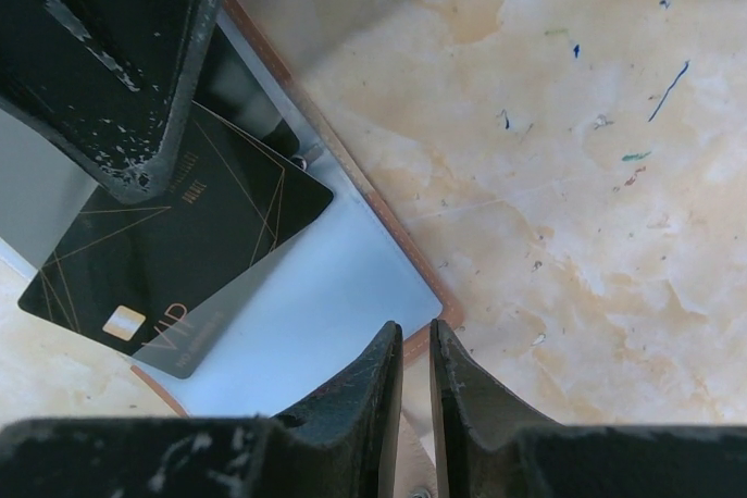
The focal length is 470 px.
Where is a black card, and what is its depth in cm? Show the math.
Location: (145, 258)
Endpoints: (95, 340), (257, 141)
Size in pixels = sqrt((257 - 95)^2 + (340 - 141)^2) = 257 px
Real size: about 8.2 cm
Distance from the camera = focal length * real size / size in pixels = 470 * 8.2 / 257 = 15.0 cm
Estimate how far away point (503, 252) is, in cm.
17.5
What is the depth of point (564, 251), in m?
0.178
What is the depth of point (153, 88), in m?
0.103
